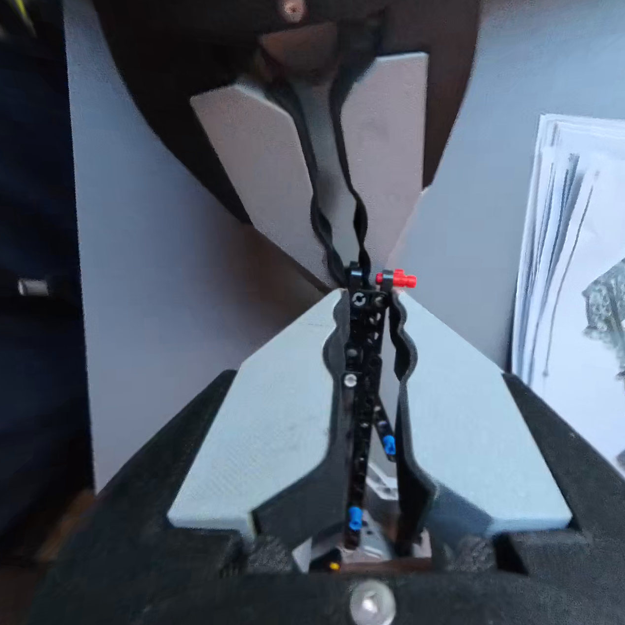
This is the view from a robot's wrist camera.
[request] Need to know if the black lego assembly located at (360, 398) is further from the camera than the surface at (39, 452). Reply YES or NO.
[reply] NO
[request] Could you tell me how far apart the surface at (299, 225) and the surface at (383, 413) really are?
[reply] About 86 millimetres
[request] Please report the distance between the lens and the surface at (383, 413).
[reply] About 167 millimetres
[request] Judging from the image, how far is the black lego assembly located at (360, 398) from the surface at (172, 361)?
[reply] About 113 millimetres
